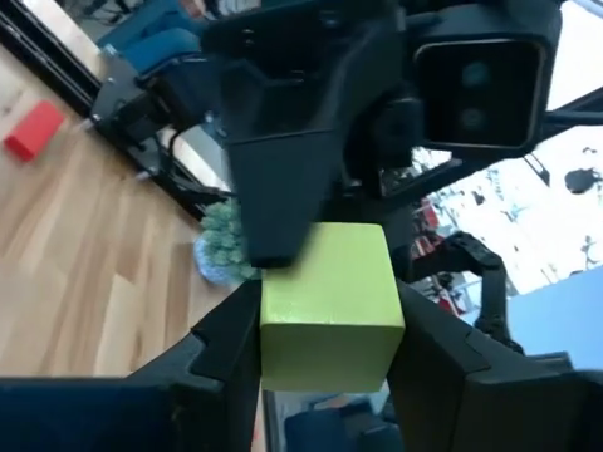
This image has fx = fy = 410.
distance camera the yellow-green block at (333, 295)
9 cm

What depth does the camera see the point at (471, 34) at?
16 cm

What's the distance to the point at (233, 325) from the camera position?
8 cm

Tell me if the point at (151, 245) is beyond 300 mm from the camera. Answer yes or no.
yes

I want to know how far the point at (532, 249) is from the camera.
393 cm

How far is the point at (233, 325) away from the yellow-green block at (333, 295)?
2 cm

